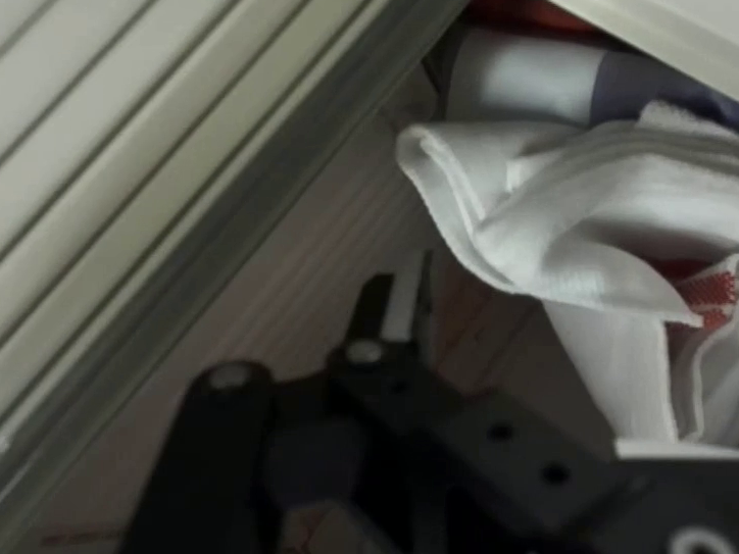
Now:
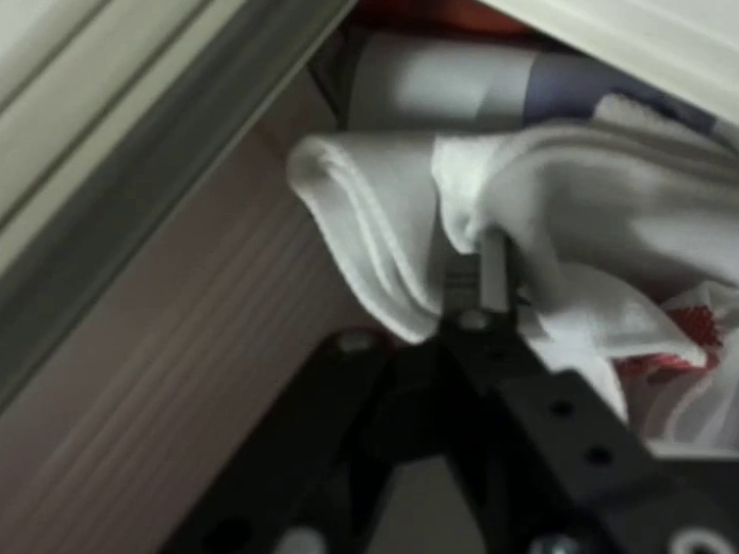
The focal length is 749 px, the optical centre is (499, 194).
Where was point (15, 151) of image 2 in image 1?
[231, 122]
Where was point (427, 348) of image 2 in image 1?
on the gripper
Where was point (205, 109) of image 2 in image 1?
[352, 92]
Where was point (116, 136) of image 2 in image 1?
[293, 111]
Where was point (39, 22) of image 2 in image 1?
[252, 33]
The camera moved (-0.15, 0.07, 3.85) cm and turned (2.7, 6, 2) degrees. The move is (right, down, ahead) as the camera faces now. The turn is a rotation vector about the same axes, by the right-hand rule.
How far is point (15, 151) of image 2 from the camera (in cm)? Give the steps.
Same point in image 1: (231, 122)
Lens distortion: small
With the camera's turn undone = (231, 122) rotated by (-2.7, -6, -2) degrees = (138, 166)
Disparity in x = 138 - 15 = 123 px
Pixels from centre = 138 - 499 = -361 px
Depth = (focal length × move right - pixels from centre × move ahead) / disparity = (749 × (-0.15) - (-361) × 3.85) / 123 = (-112.35 - (-1389.85)) / 123 = 1277.5 / 123 = 10.4 cm
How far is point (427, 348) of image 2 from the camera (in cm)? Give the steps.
Same point in image 1: it moves with the camera, so can't triangulate
Estimated depth ≈ 12.5 cm
